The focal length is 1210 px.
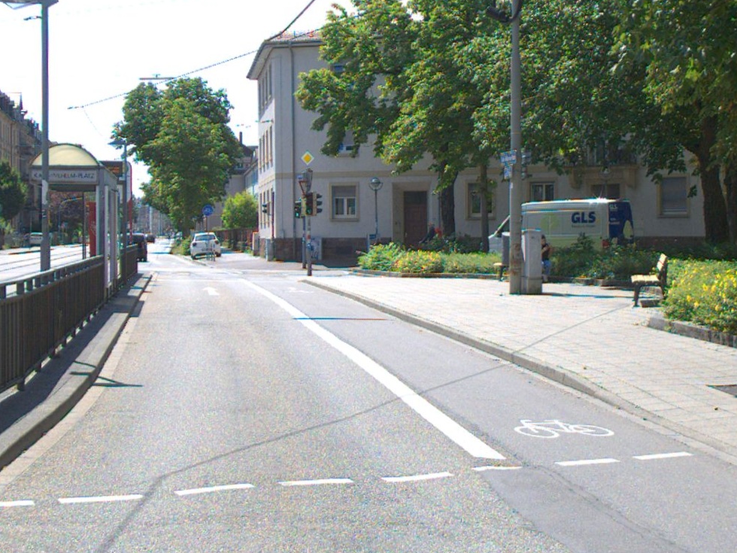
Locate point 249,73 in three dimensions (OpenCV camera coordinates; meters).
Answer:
(-6.87, -11.16, 69.63)

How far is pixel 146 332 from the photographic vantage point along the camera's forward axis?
18560 millimetres

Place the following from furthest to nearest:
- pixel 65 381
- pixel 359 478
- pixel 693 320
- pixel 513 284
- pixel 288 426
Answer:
pixel 513 284 > pixel 693 320 > pixel 65 381 > pixel 288 426 > pixel 359 478

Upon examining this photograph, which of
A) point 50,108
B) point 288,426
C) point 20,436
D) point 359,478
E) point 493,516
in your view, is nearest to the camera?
point 493,516

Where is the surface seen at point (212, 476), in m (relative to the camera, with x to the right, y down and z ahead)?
(-1.02, 1.24, 7.95)

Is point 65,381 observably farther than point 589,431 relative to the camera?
Yes

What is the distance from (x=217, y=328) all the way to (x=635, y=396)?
921cm

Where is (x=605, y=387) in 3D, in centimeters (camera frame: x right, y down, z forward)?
(237, 106, 1224)

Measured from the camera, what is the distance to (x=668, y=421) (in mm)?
10563

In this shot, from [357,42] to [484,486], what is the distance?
45271mm

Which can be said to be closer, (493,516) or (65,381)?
(493,516)

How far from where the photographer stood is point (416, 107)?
41314 millimetres

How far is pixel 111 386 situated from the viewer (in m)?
12.2

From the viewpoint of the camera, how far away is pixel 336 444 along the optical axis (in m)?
9.29

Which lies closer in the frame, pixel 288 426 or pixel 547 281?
pixel 288 426

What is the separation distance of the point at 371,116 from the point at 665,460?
4270cm

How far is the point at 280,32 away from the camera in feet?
195

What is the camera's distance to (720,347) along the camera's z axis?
48.2 feet

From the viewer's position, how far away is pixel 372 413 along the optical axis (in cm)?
1074

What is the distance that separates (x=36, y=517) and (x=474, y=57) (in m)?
29.0

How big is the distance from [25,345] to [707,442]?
588 cm

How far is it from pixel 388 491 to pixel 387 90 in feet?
158

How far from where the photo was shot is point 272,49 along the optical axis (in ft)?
195
